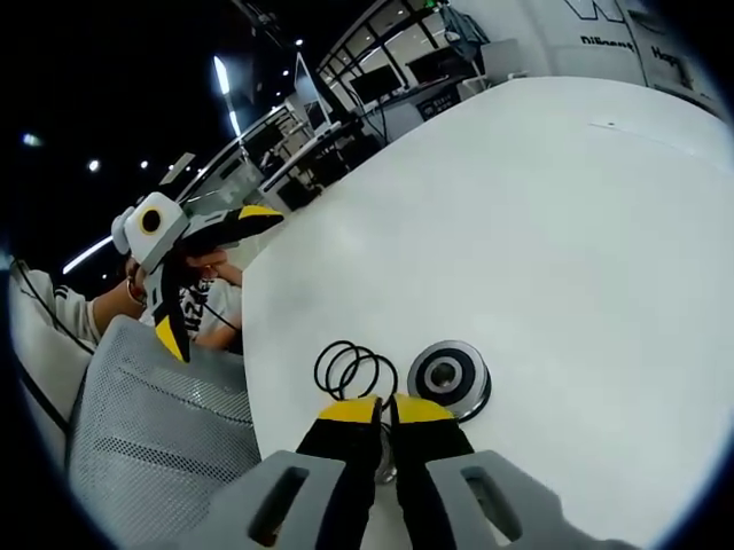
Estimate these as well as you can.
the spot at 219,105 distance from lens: 2622 mm
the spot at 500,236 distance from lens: 174 mm
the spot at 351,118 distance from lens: 586 mm
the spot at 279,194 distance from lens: 3529 mm
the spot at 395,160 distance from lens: 430 mm
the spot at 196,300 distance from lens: 726 mm
